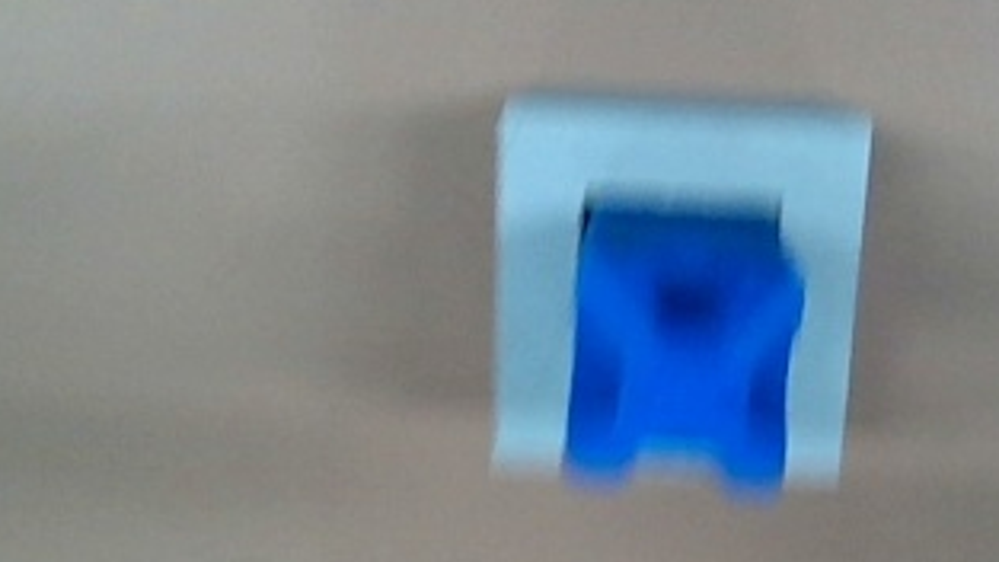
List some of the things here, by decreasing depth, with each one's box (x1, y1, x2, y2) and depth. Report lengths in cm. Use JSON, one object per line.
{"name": "light blue square block", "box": [492, 93, 871, 485], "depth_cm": 30.5}
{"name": "blue plastic block", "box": [565, 204, 804, 492], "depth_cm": 29.4}

